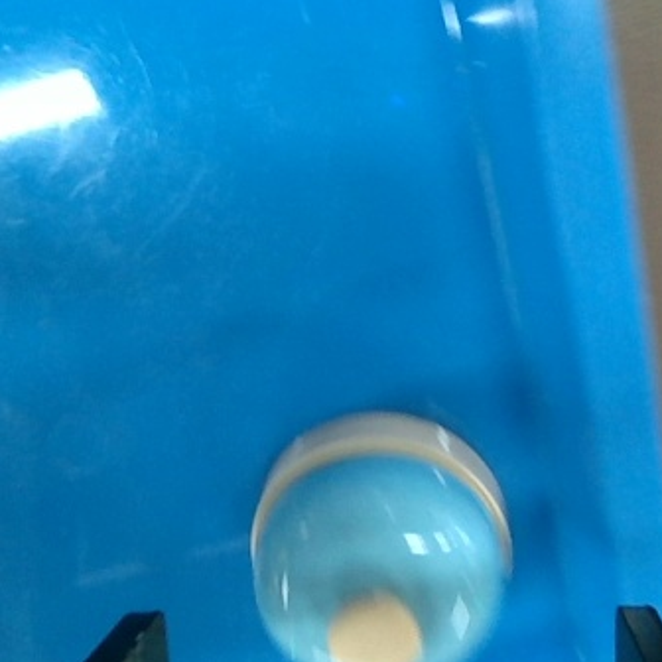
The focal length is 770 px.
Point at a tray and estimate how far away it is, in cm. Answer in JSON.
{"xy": [558, 168], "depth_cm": 14.2}
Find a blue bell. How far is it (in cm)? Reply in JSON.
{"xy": [383, 550], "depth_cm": 16.2}
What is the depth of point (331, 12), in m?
0.158
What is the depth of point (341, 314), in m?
0.181
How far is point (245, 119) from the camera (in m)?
0.165
